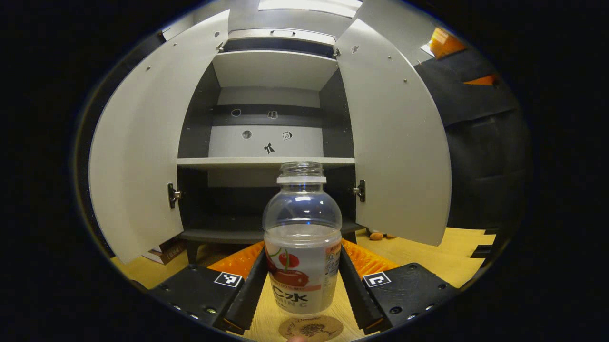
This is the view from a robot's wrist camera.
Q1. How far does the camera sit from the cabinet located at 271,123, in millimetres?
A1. Approx. 602 mm.

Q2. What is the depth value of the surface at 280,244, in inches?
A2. Approx. 3.5 in.

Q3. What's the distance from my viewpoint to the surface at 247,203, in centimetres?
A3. Approx. 55.9 cm.

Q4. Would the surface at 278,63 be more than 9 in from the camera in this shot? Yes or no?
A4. Yes.

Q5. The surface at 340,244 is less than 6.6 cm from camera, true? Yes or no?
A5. No.

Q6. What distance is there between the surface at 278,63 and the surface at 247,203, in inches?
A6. Approx. 24.9 in.

